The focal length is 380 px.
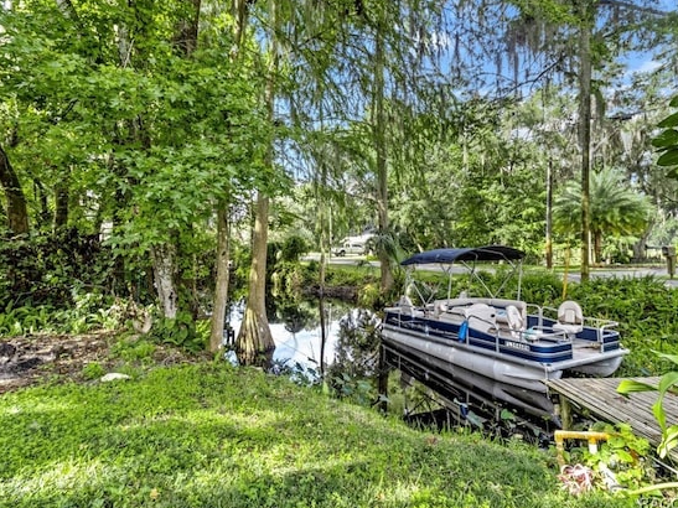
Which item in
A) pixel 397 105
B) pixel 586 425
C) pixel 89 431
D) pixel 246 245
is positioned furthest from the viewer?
pixel 246 245

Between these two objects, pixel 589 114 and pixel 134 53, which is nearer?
pixel 134 53

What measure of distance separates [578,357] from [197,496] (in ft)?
18.0

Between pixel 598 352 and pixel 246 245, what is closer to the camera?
pixel 598 352

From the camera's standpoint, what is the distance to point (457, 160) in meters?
18.0

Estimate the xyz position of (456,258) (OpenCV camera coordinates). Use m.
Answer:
(2.24, 0.08, 7.22)

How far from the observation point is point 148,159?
12.9ft

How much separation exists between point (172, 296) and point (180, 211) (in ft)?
6.94

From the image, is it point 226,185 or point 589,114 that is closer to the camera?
point 226,185

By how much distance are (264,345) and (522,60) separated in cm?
722

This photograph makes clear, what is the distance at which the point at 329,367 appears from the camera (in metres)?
7.62

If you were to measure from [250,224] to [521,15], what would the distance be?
660cm

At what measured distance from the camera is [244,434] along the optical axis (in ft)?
9.32

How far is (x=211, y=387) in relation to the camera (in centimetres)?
400

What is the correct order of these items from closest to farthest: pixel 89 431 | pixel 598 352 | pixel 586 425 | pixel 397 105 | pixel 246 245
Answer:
pixel 89 431 → pixel 586 425 → pixel 598 352 → pixel 397 105 → pixel 246 245

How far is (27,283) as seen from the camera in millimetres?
5746

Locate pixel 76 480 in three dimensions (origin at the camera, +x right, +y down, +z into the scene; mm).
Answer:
(-1499, 1290, 2128)

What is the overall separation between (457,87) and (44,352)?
8644mm

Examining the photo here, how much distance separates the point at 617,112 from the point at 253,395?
11.1 metres

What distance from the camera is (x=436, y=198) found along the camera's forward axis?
57.6 feet

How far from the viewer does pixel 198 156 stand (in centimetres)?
408

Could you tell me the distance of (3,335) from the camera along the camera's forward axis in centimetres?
514

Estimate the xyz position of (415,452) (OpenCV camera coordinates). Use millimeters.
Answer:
(551, 1432, 2715)
